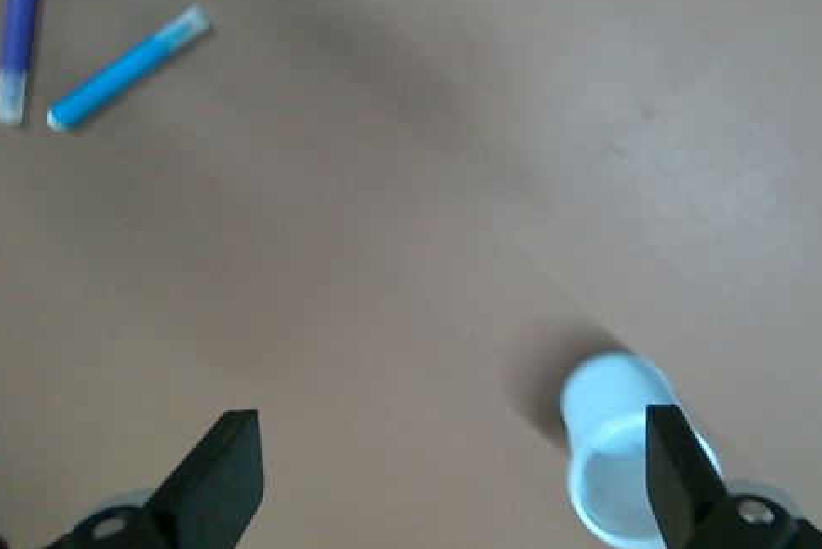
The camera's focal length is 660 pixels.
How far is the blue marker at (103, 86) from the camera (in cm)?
46.6
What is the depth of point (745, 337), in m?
0.470
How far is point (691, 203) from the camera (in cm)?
45.4
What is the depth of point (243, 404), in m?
0.491
